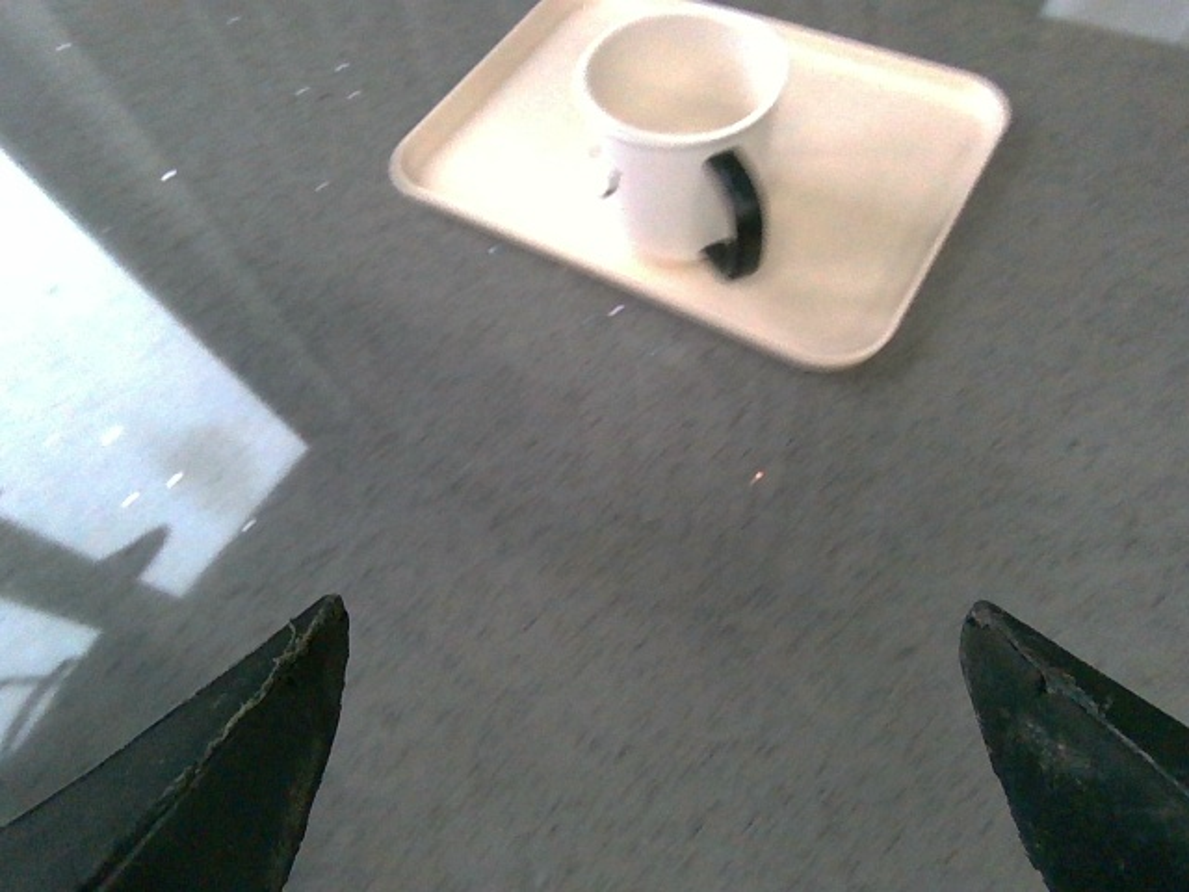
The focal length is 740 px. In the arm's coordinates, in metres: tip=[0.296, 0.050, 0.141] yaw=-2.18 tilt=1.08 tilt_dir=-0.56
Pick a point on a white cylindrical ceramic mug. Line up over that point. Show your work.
White cylindrical ceramic mug: pixel (679, 88)
Going straight down, the gripper lands at: (651, 808)
Offset right in the picture ≈ 0.022 m
Offset up in the picture ≈ 0.328 m
Picture right, in the arm's axes = (cos(yaw), sin(yaw)) = (cos(-2.18), sin(-2.18)) = (-0.572, -0.820)
Picture up, in the arm's axes = (-sin(yaw), cos(yaw)) = (0.820, -0.572)
Move = offset right × picture right + offset up × picture up = 0.022 × (-0.572, -0.820) + 0.328 × (0.820, -0.572) = (0.256, -0.206) m
Goal = tip + move = (0.296, 0.050) + (0.256, -0.206) = (0.552, -0.156) m
Distance to move = √(0.256² + (-0.206)²) = 0.329 m
Already lined up (within 0.02 m)? 0.329 ≥ 0.02, so no
